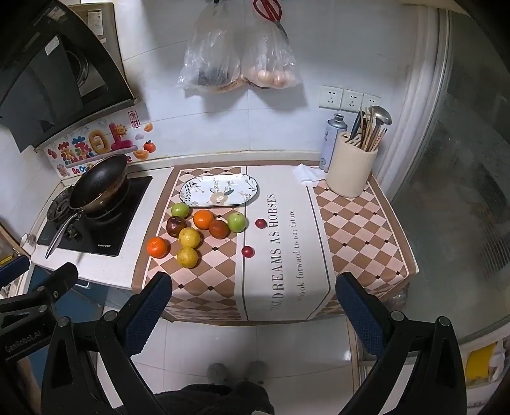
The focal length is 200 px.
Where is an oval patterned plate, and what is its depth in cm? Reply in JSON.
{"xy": [223, 189], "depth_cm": 69.5}
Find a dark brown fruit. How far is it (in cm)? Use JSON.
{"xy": [176, 223], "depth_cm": 54.0}
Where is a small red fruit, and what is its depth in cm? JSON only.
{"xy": [247, 251], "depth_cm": 52.3}
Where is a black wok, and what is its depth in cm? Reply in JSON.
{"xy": [99, 183], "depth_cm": 66.0}
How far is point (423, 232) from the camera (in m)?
0.622
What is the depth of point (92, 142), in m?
0.664
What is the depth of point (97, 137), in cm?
65.0
